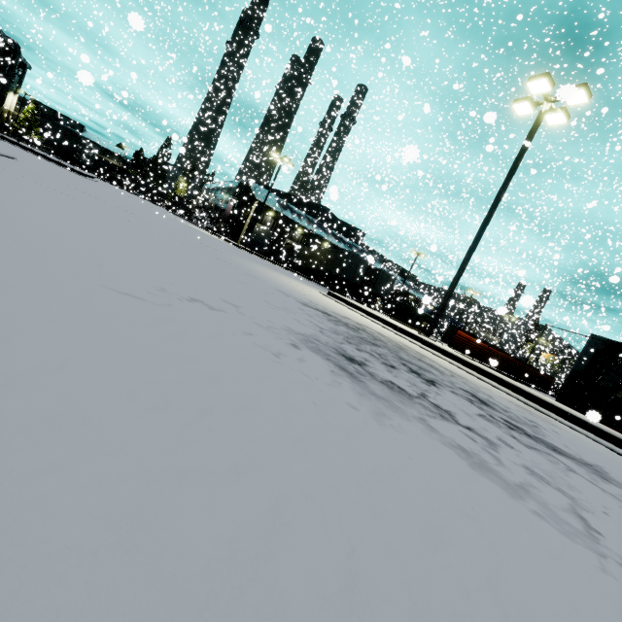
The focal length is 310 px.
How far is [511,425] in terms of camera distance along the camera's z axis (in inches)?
129

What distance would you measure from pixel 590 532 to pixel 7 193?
498 centimetres

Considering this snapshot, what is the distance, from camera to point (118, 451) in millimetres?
686

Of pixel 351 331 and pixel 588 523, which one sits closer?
pixel 588 523

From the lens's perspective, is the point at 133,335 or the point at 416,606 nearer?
the point at 416,606

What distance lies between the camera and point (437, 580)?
0.74m

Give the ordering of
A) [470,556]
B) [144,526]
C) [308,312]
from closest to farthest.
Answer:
1. [144,526]
2. [470,556]
3. [308,312]

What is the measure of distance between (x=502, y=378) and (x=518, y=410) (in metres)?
3.08

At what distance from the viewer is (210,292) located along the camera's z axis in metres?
2.83

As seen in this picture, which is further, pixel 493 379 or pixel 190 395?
pixel 493 379

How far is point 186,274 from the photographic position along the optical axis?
3.16m

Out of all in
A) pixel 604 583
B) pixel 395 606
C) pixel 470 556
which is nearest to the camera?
pixel 395 606

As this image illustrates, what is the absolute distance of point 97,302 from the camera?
4.63 ft

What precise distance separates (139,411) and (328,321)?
4.05m

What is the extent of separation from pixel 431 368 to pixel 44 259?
4.86 meters

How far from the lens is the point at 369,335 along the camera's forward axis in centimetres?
564

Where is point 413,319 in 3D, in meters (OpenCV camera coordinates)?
(5.31, 0.43, 16.09)

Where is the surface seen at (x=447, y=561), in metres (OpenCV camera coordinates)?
(0.36, 0.66, 0.82)

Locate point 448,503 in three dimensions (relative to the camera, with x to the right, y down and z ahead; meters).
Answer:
(0.50, 0.70, 1.13)

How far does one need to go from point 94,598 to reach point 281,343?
1.79 metres

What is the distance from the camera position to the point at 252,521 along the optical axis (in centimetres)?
67

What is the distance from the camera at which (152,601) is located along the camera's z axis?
455 mm

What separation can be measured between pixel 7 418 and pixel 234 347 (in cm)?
108
